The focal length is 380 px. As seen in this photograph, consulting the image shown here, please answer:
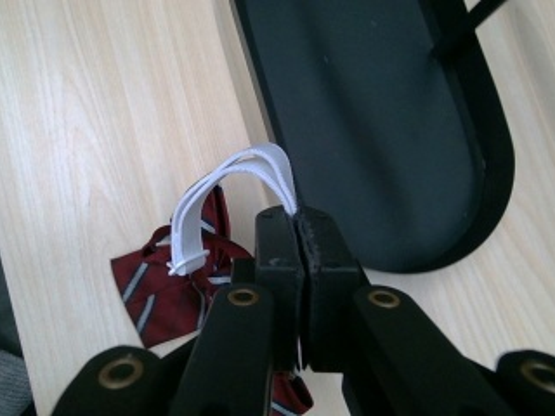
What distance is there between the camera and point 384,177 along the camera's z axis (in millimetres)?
278

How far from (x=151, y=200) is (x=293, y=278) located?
0.203 metres

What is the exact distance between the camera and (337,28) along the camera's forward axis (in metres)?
0.286

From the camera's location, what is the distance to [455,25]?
28.0 centimetres

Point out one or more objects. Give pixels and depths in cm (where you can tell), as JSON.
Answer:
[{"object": "black oval tray", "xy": [372, 113], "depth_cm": 28.2}, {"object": "dark red striped bow tie", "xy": [163, 281]}]

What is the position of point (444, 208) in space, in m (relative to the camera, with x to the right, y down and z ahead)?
(0.121, 0.001, 0.282)

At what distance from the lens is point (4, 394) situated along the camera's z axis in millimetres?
313

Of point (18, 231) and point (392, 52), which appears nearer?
point (18, 231)

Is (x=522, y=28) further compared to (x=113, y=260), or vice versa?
(x=522, y=28)

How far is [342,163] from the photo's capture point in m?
0.275

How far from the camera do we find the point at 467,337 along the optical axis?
0.906 feet

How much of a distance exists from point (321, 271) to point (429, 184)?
0.760ft

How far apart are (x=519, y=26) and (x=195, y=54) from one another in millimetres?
257

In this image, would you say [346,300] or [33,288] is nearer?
[346,300]

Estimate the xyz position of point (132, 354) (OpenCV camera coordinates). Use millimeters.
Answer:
(-22, 23, 57)

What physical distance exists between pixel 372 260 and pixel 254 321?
0.218 metres

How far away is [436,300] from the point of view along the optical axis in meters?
0.276

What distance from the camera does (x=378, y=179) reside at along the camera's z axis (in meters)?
0.277
